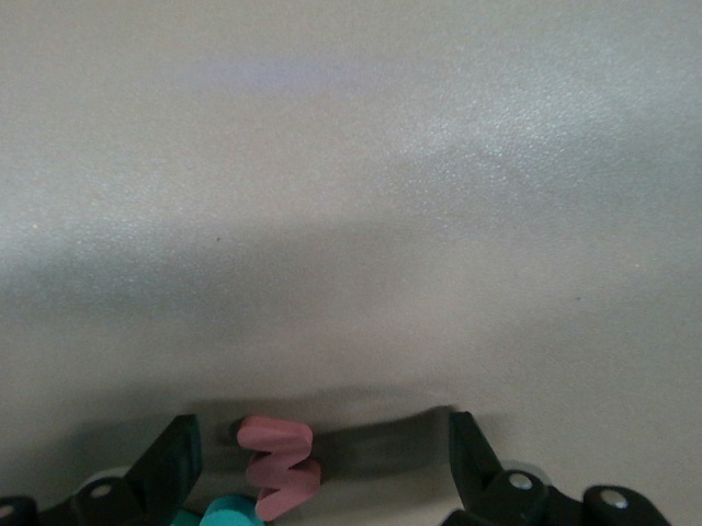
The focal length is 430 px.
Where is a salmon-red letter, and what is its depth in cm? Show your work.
Pixel: (280, 466)
Opposite edges: (247, 472), (308, 456)
Size in pixels = sqrt((308 - 247)**2 + (472 - 456)**2) = 63 px
Real size ~ 2.1 cm
Distance = focal length * real size / size in pixels = 430 * 2.1 / 63 = 14.3 cm
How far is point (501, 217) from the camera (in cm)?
13.9
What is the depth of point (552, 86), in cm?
13.4
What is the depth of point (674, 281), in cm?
14.2
